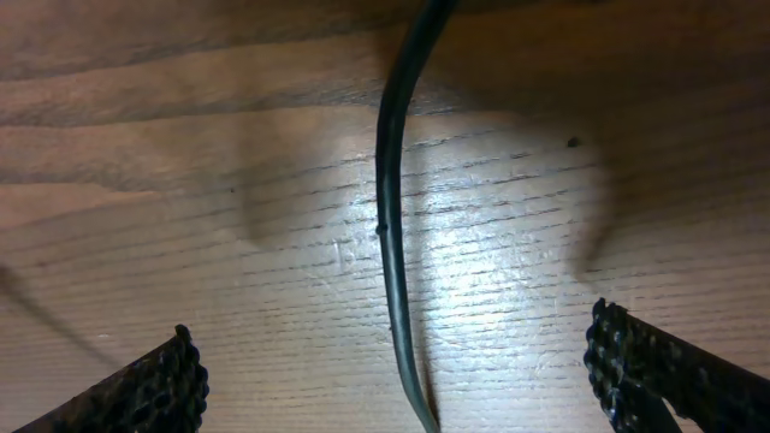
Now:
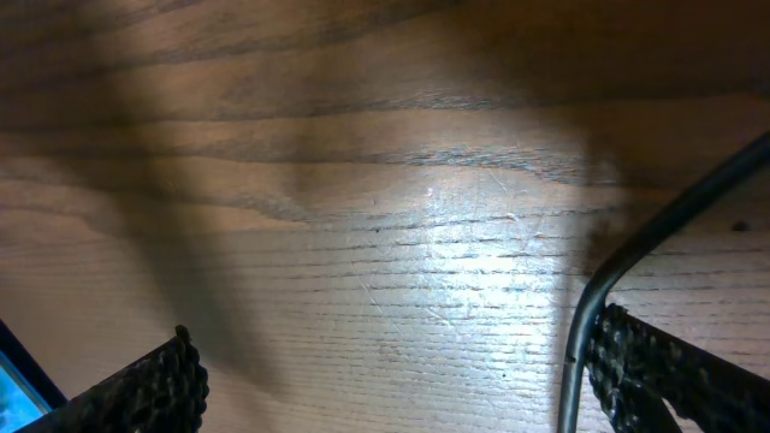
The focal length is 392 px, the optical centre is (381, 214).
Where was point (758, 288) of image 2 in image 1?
[598, 203]
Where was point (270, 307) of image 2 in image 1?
[140, 292]
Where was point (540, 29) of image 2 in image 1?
out of view
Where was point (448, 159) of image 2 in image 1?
[287, 101]
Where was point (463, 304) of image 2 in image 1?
[336, 260]
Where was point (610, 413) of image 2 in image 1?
on the gripper
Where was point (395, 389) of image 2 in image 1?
[289, 360]
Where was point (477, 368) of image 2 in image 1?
[363, 325]
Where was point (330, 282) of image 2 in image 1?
[196, 254]
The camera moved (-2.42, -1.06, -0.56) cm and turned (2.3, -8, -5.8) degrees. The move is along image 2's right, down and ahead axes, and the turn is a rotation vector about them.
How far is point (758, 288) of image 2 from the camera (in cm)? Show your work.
Match in image 1: (598, 203)
Lens distortion: small
Corrected for the turn = (598, 203) rotated by (-2.3, 8, 5.8) degrees = (675, 245)
Disparity in x = 675 - 758 = -83 px
Pixels from centre = 675 - 381 = 294 px
Depth = (focal length * move right - pixels from centre * move ahead) / disparity = (392 * (-2.42) - 294 * (-0.56)) / (-83) = (-948.64 - (-164.64)) / (-83) = -784 / (-83) = 9.4 cm
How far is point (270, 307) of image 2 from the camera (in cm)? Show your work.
Match in image 1: (140, 292)
Lens distortion: small
Corrected for the turn = (140, 292) rotated by (-2.3, 8, 5.8) degrees = (202, 282)
Disparity in x = 202 - 270 = -68 px
Pixels from centre = 202 - 381 = -179 px
Depth = (focal length * move right - pixels from centre * move ahead) / disparity = (392 * (-2.42) - (-179) * (-0.56)) / (-68) = (-948.64 - 100.24) / (-68) = -1048.88 / (-68) = 15.4 cm
